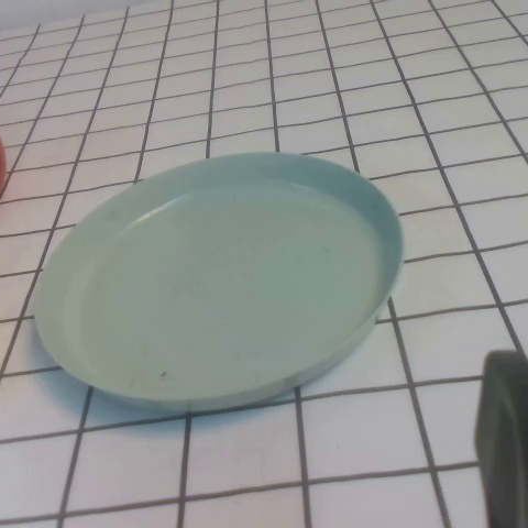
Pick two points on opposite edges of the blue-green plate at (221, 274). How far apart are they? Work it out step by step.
Real span ≈ 19.6 cm
Edge pixels: (36, 325), (403, 241)
Apparent span = √((403 − 36)² + (325 − 241)²) = 376 px
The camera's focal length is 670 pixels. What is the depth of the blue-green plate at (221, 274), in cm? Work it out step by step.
Distance from the camera = focal length × real span ÷ apparent span = 670 × 19.6 ÷ 376 = 34.9 cm
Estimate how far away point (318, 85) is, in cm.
54.0
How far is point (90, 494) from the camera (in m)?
0.290
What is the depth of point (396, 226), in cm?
36.4
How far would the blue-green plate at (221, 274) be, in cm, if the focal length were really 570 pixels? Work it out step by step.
Distance from the camera = focal length × real span ÷ apparent span = 570 × 19.6 ÷ 376 = 29.7 cm
